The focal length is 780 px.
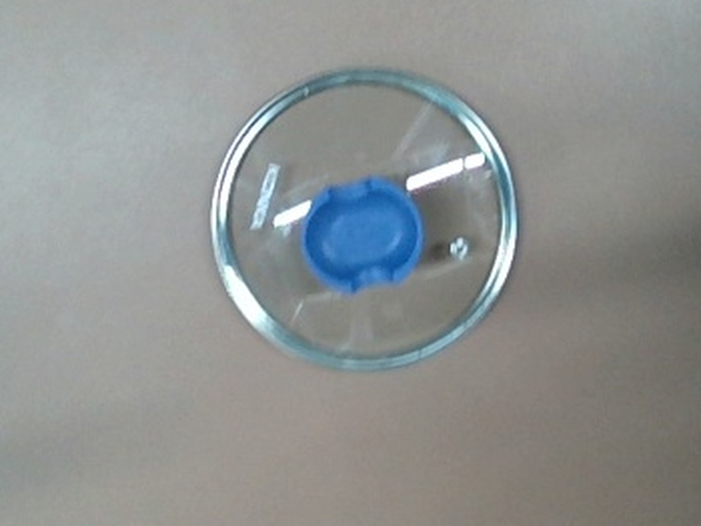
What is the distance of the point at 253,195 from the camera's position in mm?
448

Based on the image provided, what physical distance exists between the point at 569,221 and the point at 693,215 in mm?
72

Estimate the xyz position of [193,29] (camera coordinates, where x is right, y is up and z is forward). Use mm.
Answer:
(-86, 128, 434)

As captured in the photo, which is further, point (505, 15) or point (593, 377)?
point (593, 377)

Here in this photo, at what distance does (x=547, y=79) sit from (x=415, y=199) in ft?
0.323

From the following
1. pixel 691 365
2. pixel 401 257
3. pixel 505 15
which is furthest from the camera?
pixel 691 365

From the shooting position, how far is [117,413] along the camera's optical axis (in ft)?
1.550

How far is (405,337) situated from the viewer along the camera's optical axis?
45.9 centimetres

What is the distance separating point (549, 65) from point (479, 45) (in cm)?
4.0

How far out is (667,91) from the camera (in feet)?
1.413

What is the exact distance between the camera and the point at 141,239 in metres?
0.455

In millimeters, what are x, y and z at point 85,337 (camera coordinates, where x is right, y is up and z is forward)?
(-158, -45, 465)

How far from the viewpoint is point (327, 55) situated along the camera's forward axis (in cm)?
43.4

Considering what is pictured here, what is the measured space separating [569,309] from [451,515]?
148 mm

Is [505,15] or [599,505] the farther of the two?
[599,505]

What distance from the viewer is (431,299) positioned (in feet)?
1.492

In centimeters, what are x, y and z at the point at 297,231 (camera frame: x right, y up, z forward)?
(-3.0, 1.8, 45.1)

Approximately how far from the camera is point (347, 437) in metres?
0.470

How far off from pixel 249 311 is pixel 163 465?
0.374 ft

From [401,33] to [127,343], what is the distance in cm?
23.9

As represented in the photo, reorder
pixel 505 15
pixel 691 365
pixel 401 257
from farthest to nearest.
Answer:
1. pixel 691 365
2. pixel 505 15
3. pixel 401 257

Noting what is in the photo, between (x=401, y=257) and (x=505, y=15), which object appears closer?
(x=401, y=257)

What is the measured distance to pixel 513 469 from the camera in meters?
0.470
